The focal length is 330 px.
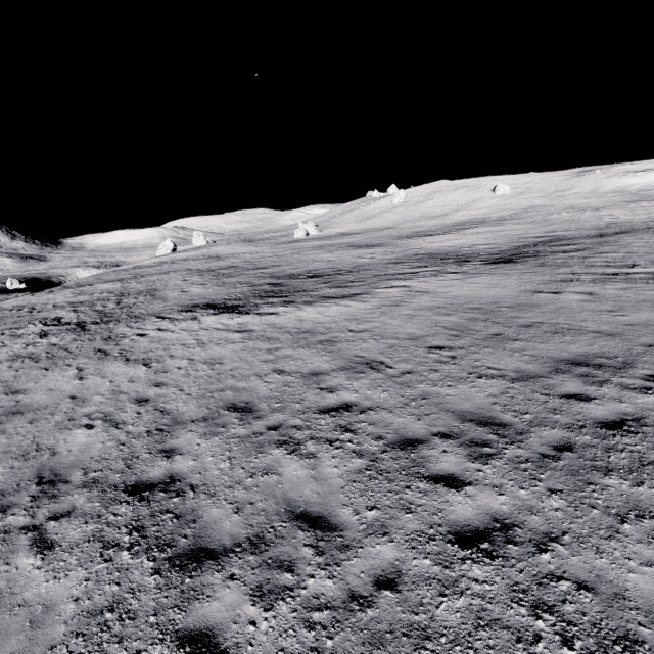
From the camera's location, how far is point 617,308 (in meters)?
12.2

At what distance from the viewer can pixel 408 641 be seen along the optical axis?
3584 mm

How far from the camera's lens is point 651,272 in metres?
16.3

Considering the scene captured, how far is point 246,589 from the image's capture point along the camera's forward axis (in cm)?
430

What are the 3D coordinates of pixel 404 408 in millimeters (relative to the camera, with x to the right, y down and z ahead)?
(1837, 1934, 7785)

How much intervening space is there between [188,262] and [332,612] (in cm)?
5634

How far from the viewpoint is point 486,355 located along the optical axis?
389 inches

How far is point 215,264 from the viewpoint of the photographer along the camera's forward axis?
155 ft

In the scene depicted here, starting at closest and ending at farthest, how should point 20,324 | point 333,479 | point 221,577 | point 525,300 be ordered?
point 221,577 → point 333,479 → point 525,300 → point 20,324

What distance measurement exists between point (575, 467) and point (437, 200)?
80576mm

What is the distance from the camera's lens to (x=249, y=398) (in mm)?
9156

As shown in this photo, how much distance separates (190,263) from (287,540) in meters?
53.2

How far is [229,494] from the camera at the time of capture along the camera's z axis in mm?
5898

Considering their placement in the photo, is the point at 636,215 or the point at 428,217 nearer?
the point at 636,215

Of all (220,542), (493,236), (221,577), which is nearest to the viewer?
(221,577)

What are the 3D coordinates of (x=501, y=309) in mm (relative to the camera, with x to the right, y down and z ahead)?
(7334, -753, 13766)

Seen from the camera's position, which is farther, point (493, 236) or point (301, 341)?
point (493, 236)

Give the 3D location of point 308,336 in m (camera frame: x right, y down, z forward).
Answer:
(-0.78, 0.40, 13.43)

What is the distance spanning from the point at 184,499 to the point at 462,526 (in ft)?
15.4

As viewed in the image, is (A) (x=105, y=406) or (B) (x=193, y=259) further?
(B) (x=193, y=259)

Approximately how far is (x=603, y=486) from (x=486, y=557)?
2410mm

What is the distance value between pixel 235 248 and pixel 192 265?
17424 millimetres

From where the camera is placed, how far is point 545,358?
9.27m
